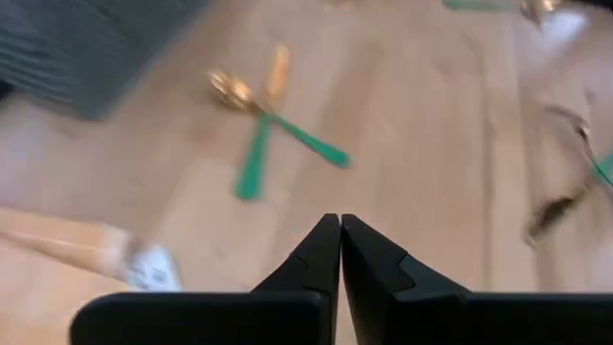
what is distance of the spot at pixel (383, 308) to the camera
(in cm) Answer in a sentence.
The distance from the camera to the spot at pixel (383, 308) is 6.6cm.

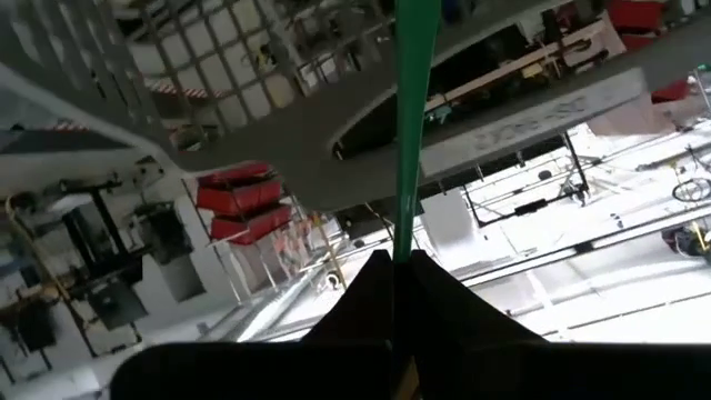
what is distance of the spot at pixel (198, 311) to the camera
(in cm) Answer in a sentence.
The distance from the camera to the spot at pixel (198, 311) is 396.2cm.

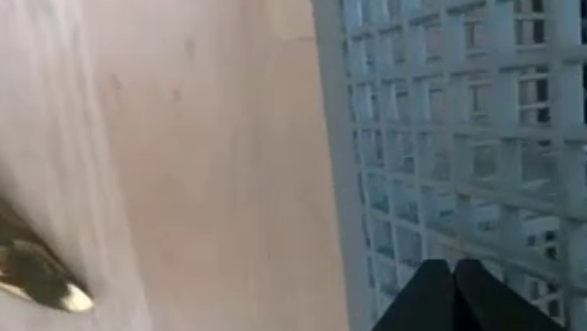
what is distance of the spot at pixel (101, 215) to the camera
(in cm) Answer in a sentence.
The distance from the camera to the spot at pixel (101, 215) is 15.8cm.

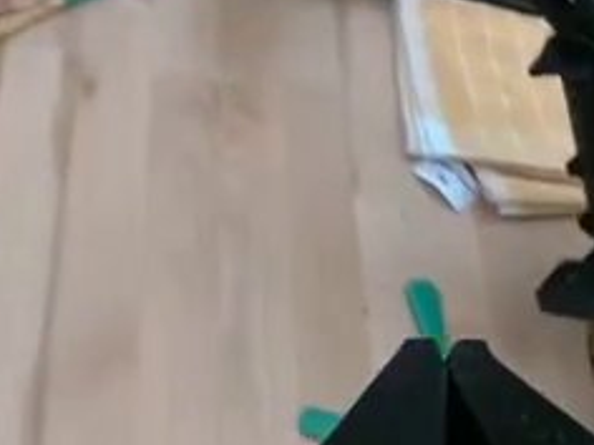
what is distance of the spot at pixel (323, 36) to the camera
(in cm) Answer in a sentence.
The distance from the camera to the spot at pixel (323, 36) is 64.5cm.

